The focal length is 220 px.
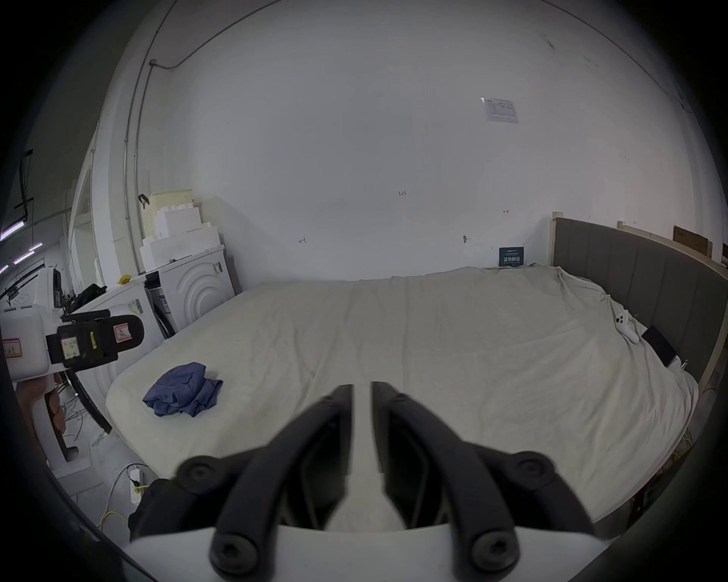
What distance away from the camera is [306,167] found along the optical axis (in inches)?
44.67

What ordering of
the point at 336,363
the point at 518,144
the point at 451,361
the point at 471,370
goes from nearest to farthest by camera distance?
the point at 471,370
the point at 451,361
the point at 336,363
the point at 518,144

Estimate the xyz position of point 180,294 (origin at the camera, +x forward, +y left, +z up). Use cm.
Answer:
(93.2, 103.7, -1.5)

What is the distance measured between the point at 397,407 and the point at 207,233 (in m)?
1.646

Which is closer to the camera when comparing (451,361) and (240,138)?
(451,361)

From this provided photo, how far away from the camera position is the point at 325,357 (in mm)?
576

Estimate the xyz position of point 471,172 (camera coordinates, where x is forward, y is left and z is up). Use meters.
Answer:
(0.993, -0.599, 0.664)

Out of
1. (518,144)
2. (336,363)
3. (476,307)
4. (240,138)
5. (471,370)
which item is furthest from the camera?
(240,138)

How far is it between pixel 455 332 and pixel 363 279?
2.304 feet

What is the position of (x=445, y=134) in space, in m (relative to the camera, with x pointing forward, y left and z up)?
(0.939, -0.453, 0.875)

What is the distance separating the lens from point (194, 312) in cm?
102.2

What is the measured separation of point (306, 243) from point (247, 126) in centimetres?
99.1

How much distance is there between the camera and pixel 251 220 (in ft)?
4.323

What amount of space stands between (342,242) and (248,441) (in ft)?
3.683

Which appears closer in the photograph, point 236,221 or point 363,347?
point 363,347

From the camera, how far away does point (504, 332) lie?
0.545 meters

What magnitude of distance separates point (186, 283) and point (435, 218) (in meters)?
1.487

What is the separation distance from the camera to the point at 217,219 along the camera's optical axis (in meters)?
1.354

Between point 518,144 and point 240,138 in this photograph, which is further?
point 240,138

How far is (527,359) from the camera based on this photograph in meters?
0.425

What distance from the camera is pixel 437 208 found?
1.105 m

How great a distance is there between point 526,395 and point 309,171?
1.406 metres

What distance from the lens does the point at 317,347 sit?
62.4 centimetres
